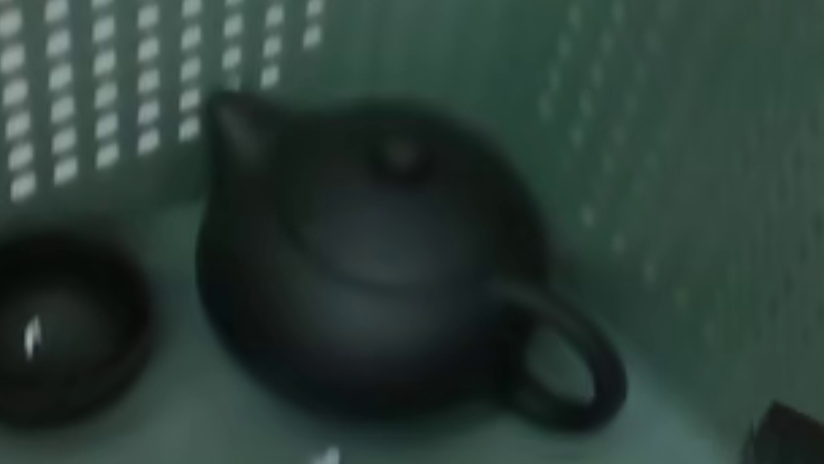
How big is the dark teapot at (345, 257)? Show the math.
True size: about 7.9 cm
Edges: (198, 248), (547, 271)
Size in pixels = sqrt((547 - 198)^2 + (271 - 248)^2) = 350 px
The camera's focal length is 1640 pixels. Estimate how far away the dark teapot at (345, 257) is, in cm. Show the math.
Depth = focal length * true size / size in pixels = 1640 * 7.9 / 350 = 37.0 cm
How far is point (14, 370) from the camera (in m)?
0.352
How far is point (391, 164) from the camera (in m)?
0.366
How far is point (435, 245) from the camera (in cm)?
35.8
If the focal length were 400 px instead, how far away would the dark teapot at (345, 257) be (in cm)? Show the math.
Depth = focal length * true size / size in pixels = 400 * 7.9 / 350 = 9.0 cm
